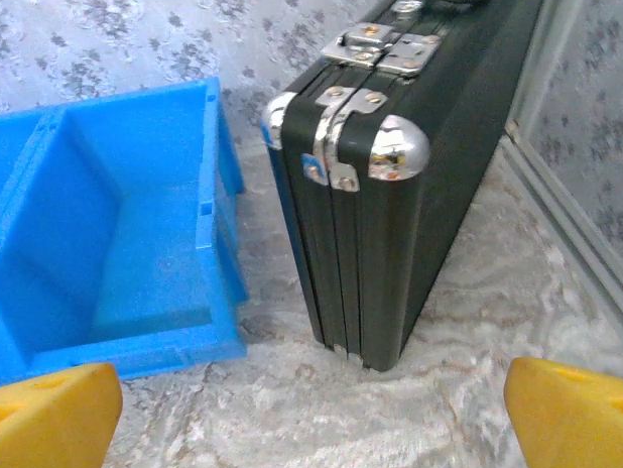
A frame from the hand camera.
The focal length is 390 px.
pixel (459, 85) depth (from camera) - 15 cm
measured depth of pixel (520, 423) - 9 cm
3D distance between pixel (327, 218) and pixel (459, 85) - 7 cm
